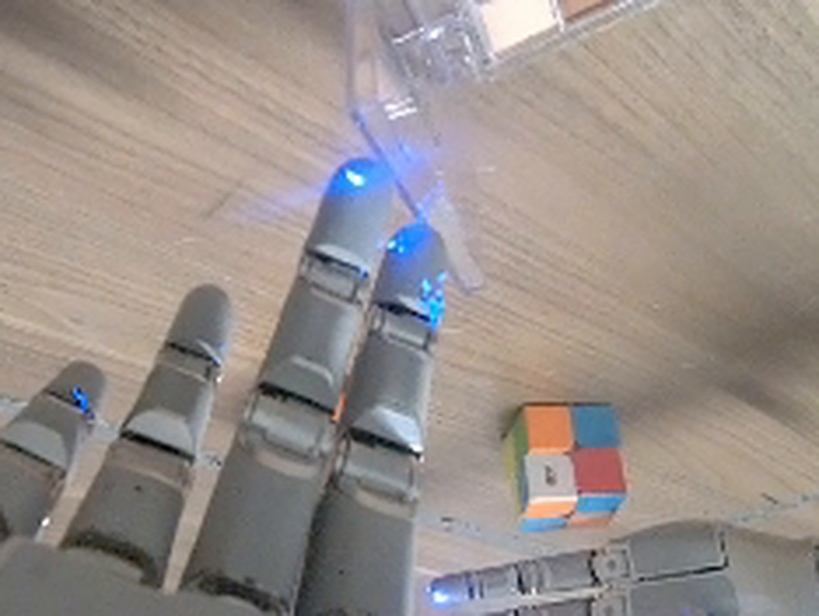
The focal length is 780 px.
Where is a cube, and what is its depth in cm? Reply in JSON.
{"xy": [568, 460], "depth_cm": 41.0}
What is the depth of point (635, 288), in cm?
33.3
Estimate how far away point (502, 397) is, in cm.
41.5
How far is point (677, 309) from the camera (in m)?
0.348
